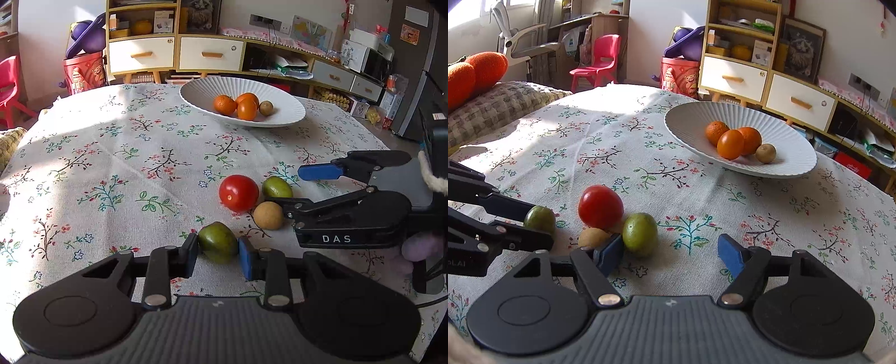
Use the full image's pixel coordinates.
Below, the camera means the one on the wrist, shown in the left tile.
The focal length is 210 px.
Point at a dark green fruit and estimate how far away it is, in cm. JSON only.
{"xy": [219, 242], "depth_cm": 14.2}
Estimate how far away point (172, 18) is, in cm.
85.2
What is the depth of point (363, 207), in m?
0.119
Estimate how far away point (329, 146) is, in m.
0.328
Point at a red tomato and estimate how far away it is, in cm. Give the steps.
Pixel: (239, 193)
Edge pixels: (219, 186), (257, 200)
Size in the image = sqrt((257 - 219)^2 + (200 - 186)^2) = 40 px
Physical size ≈ 3.6 cm
Depth = focal length * physical size / size in the image = 210 * 3.6 / 40 = 18.9 cm
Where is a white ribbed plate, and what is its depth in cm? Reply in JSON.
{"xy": [201, 93], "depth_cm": 33.7}
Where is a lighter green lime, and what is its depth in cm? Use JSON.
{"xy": [277, 188], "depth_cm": 19.6}
